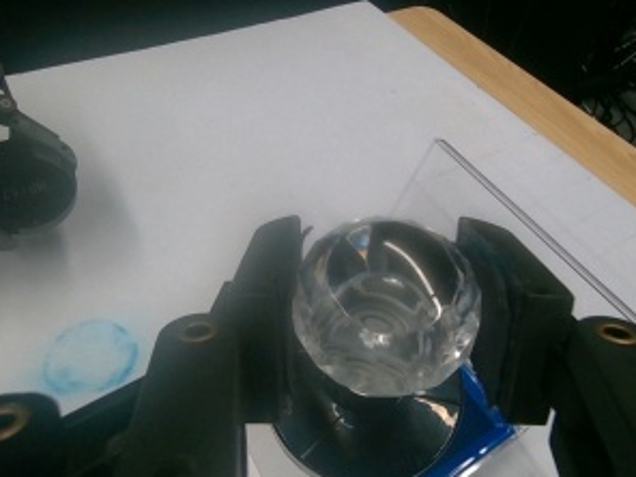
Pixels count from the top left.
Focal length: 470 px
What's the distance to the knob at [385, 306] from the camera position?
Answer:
8.7 centimeters
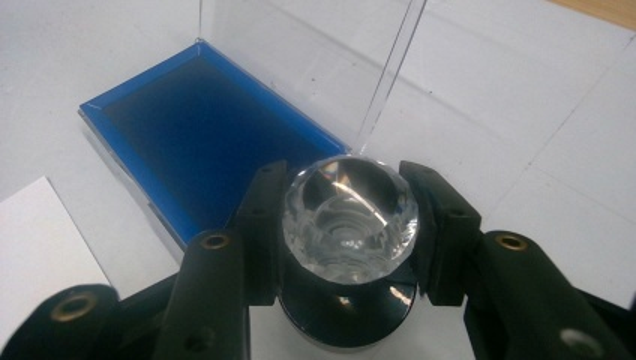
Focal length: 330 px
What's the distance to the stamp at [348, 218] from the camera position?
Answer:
8.8 centimeters
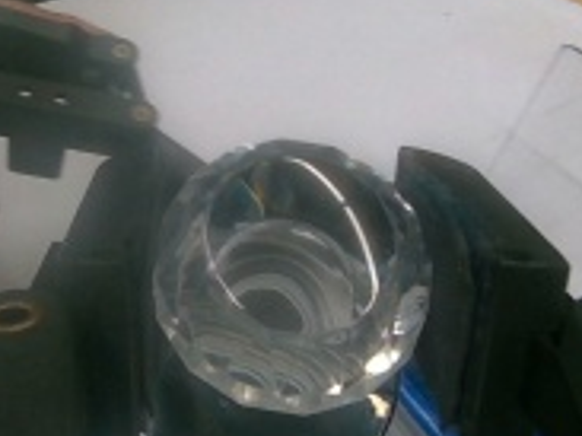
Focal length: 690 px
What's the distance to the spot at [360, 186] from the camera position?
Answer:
9.2 centimeters
